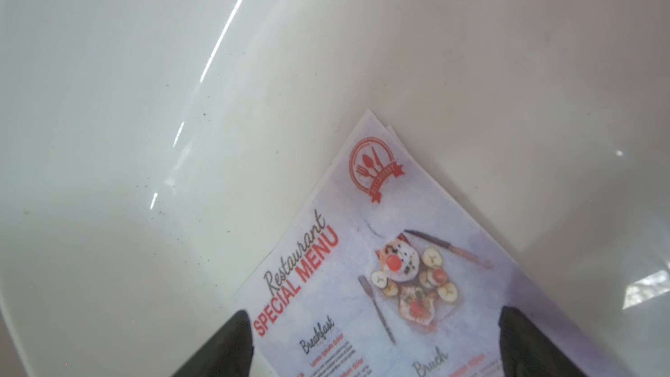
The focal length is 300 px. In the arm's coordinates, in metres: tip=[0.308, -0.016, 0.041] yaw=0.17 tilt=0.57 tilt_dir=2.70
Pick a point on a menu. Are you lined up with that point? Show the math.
Menu: at (374, 299)
Going straight down, the gripper lands at: (413, 283)
Offset right in the picture ≈ -0.017 m
Offset up in the picture ≈ -0.012 m
Picture right, in the arm's axes = (cos(yaw), sin(yaw)) = (cos(0.17), sin(0.17)) = (0.986, 0.169)
Picture up, in the arm's axes = (-sin(yaw), cos(yaw)) = (-0.169, 0.986)
Move = offset right × picture right + offset up × picture up = -0.017 × (0.986, 0.169) + (-0.012) × (-0.169, 0.986) = (-0.015, -0.015) m
Target = tip + move = (0.308, -0.016) + (-0.015, -0.015) = (0.293, -0.031) m
Distance to move = √((-0.015)² + (-0.015)²) = 0.021 m
Lined up (within 0.02 m)? 0.021 ≥ 0.02, so no
